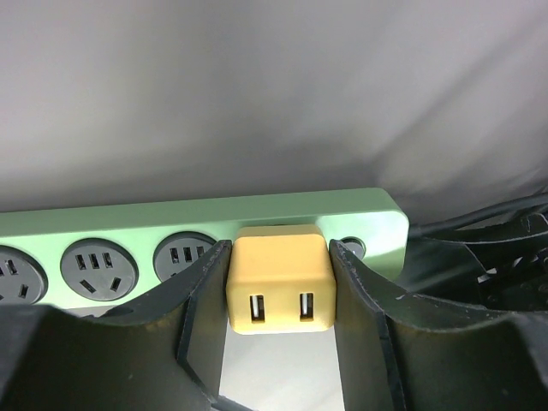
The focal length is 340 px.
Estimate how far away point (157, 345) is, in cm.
6.1
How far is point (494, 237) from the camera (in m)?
0.204
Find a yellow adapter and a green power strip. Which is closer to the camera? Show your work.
Yellow adapter: pixel (280, 284), depth ~ 12.5 cm
Green power strip: pixel (364, 214), depth ~ 16.7 cm
Depths: 12.5 < 16.7
Closer to the camera: yellow adapter
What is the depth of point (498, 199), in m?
0.233
